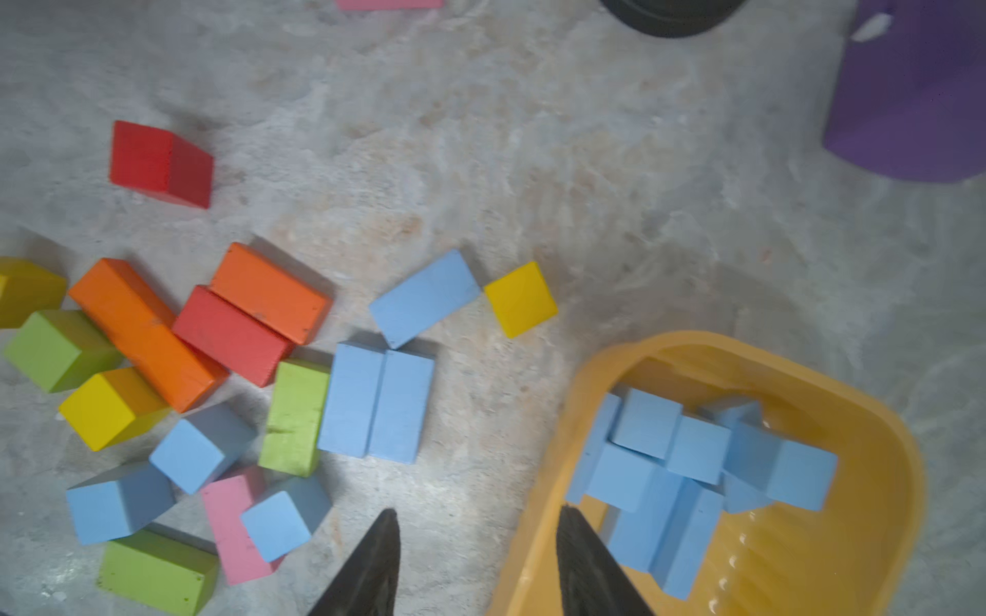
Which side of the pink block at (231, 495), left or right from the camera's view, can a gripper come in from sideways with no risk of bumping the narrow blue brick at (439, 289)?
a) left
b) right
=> a)
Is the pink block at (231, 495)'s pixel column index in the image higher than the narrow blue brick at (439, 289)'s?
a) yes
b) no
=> b)
